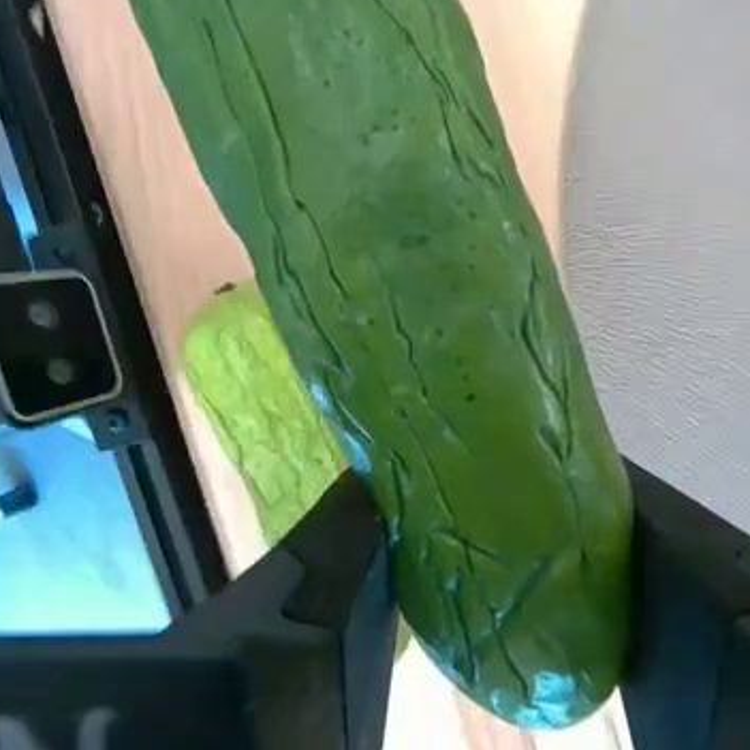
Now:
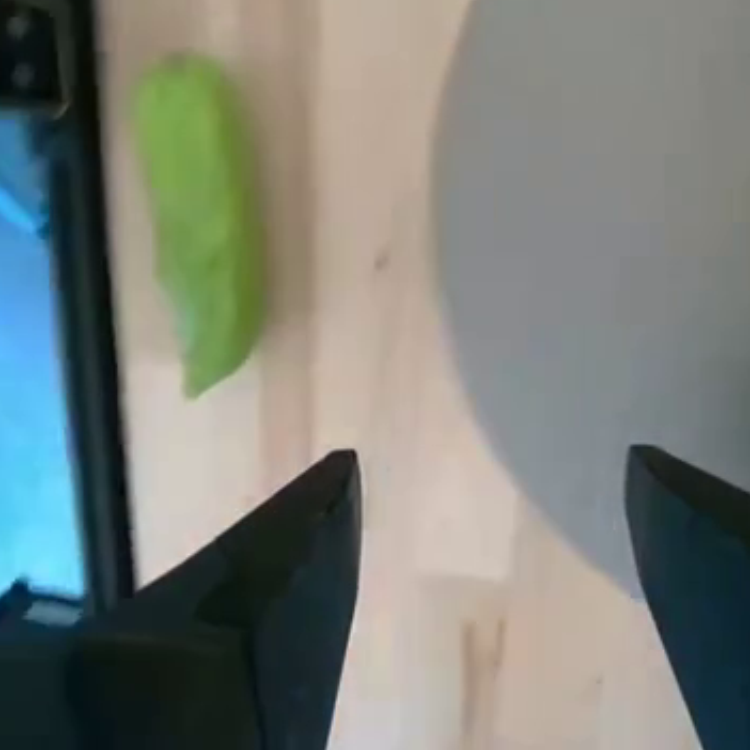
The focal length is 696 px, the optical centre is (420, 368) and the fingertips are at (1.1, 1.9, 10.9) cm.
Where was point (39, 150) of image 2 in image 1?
[105, 440]
